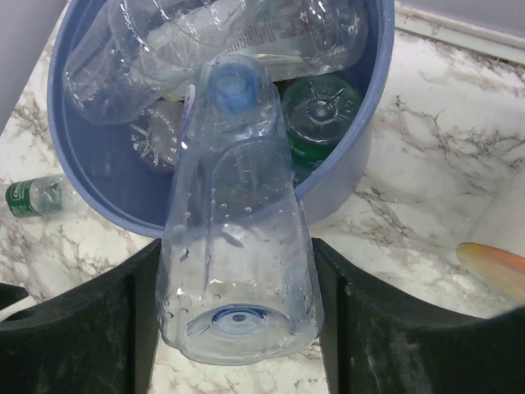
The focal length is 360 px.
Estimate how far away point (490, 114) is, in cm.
40.8
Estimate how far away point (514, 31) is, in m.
0.406
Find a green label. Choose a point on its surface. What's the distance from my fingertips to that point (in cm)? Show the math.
Where the fingertips would meet: pixel (237, 243), depth: about 14.9 cm
Green label: pixel (17, 197), depth: about 56.6 cm
Ahead = object depth - fingertip depth = 56.6 - 14.9 = 41.7 cm
Right of the fingertips: about -37.3 cm
Down from the fingertips: about -2.2 cm
Straight-line distance = sqrt(ahead^2 + right^2 + down^2) = sqrt(41.7^2 + (-37.3)^2 + (-2.2)^2) = 56.0 cm
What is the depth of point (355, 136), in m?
0.186
